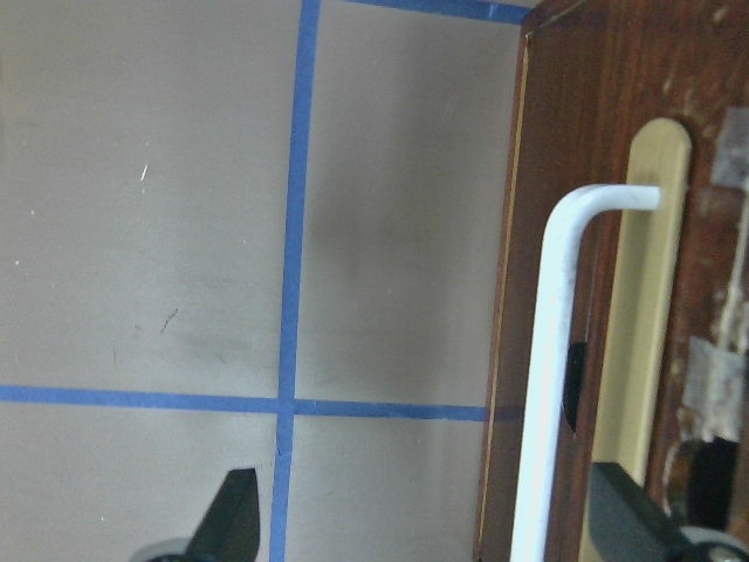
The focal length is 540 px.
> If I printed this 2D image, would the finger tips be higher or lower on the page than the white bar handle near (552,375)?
lower
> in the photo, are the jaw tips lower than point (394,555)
no
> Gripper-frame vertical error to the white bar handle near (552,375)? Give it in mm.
up 24
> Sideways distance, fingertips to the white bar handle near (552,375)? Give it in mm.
right 46
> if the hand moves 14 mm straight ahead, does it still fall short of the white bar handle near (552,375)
yes
